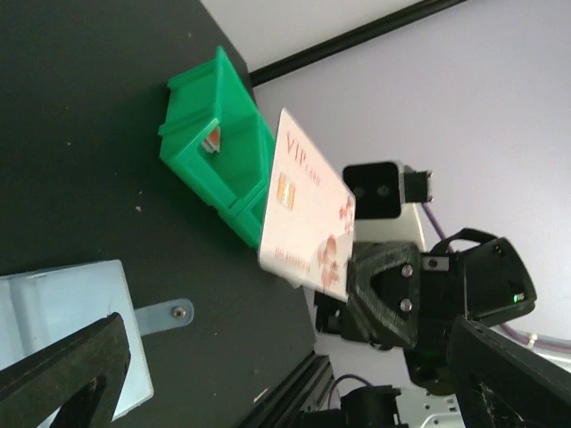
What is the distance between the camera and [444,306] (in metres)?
0.230

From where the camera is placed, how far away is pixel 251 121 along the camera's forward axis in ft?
1.673

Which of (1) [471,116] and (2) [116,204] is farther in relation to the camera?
(1) [471,116]

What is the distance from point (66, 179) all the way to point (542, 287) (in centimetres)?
82.6

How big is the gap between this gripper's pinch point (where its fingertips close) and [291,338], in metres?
0.536

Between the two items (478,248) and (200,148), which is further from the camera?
(200,148)

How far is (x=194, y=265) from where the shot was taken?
37.9 centimetres

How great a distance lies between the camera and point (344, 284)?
168mm

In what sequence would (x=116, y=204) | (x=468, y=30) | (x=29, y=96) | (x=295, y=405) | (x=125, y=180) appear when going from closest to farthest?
(x=29, y=96) < (x=116, y=204) < (x=125, y=180) < (x=295, y=405) < (x=468, y=30)

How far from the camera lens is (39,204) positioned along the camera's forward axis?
0.225 metres

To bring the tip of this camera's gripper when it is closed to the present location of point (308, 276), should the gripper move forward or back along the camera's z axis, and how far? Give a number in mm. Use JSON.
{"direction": "forward", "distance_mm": 37}

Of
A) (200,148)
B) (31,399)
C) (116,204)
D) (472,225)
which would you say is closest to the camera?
(31,399)

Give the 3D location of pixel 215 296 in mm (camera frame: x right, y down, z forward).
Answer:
(-82, 91, 403)

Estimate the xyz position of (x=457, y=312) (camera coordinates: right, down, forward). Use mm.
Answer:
(110, 62, 225)

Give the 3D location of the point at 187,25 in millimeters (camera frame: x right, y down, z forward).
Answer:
(-162, -314, 571)

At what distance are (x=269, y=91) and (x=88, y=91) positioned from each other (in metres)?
0.686

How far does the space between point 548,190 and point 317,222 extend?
2.570ft

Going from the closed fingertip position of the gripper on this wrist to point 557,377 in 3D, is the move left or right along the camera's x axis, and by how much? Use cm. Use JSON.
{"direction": "right", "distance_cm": 4.8}

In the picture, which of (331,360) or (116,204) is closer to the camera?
(116,204)

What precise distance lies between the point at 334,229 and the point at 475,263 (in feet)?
0.541

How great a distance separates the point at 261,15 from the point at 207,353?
2.352 feet

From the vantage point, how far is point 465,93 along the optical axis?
78.8cm

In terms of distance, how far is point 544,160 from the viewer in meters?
0.725

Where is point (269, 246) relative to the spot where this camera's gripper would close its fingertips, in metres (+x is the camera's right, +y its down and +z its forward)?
(-0.006, -0.024, 0.014)

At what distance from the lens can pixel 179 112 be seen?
1.295 feet

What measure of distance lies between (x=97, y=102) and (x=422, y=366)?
371 mm

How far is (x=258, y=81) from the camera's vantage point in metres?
0.931
